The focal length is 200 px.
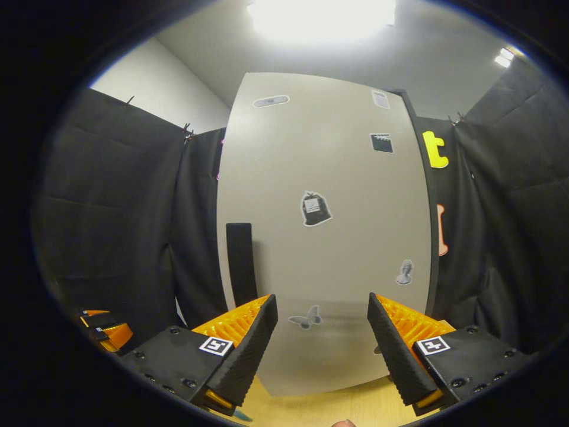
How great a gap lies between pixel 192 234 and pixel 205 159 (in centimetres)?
43.6

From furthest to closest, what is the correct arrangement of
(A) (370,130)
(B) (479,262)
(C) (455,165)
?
(C) (455,165) → (B) (479,262) → (A) (370,130)

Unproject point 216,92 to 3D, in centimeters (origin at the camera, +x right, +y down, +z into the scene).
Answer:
(-100.3, -178.2, 190.9)

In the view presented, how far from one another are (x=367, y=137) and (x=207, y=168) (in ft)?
2.73

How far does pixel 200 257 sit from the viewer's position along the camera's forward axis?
82.3 cm

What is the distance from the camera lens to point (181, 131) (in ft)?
3.31

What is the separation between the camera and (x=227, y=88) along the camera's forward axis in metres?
1.85

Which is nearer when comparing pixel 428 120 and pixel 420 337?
pixel 420 337

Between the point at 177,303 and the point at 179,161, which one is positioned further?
the point at 179,161

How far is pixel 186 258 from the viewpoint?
0.83m

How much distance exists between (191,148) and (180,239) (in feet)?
1.87

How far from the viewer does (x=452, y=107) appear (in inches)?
29.41

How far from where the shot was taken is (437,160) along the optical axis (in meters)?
0.77

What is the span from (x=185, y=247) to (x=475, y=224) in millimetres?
1514

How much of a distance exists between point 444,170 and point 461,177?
0.13 metres

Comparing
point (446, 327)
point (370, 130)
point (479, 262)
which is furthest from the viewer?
point (479, 262)

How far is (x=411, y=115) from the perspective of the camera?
0.29 metres

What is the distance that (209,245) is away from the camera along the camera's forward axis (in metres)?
0.82

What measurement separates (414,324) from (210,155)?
3.467ft

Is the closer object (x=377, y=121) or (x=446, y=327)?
(x=446, y=327)

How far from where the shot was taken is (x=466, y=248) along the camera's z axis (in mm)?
631

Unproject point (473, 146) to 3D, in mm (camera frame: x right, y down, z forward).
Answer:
(1015, -456, 591)

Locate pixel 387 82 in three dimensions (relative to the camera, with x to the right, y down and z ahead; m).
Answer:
(0.681, -1.123, 0.928)
